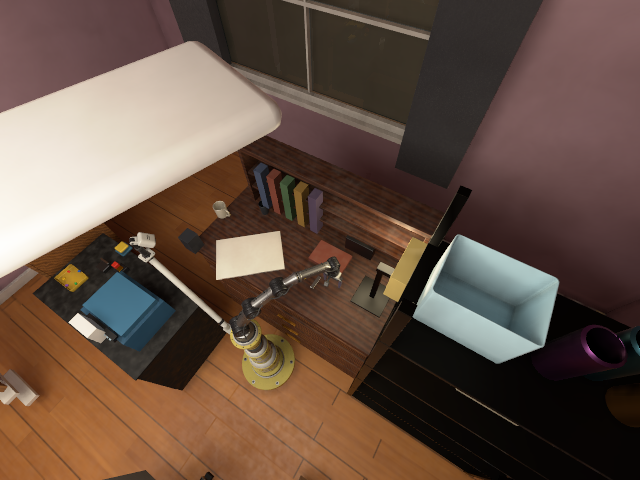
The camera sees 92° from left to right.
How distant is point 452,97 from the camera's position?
5.915 feet

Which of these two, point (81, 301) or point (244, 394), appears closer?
point (81, 301)

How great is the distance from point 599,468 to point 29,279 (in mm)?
4049

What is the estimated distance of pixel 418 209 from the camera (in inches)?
55.60

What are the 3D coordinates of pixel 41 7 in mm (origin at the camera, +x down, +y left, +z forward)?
(-1644, 1970, 2186)

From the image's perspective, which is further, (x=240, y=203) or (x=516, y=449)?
(x=240, y=203)

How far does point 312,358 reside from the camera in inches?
99.01

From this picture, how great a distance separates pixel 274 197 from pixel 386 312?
0.908 metres

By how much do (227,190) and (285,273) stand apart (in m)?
1.994

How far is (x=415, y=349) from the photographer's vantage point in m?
0.939

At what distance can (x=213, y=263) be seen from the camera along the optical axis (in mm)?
2053

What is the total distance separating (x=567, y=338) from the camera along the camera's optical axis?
789 mm

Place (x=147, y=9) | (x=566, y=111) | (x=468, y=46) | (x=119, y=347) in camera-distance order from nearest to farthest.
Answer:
(x=468, y=46) → (x=566, y=111) → (x=119, y=347) → (x=147, y=9)

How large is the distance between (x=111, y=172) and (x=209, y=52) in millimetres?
276

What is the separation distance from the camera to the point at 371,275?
5.908 feet

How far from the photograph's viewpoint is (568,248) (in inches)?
91.73

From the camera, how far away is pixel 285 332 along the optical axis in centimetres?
244.9

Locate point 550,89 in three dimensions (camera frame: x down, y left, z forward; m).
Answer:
(-0.806, -1.234, 1.655)

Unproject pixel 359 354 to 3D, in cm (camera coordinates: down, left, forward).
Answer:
(64.8, -22.3, 174.9)

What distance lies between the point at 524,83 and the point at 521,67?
0.297 ft

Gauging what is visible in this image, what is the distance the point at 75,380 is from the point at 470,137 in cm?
341.0

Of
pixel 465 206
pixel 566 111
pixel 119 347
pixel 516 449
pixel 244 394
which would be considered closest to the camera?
pixel 516 449

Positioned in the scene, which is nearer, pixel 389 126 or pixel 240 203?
pixel 240 203
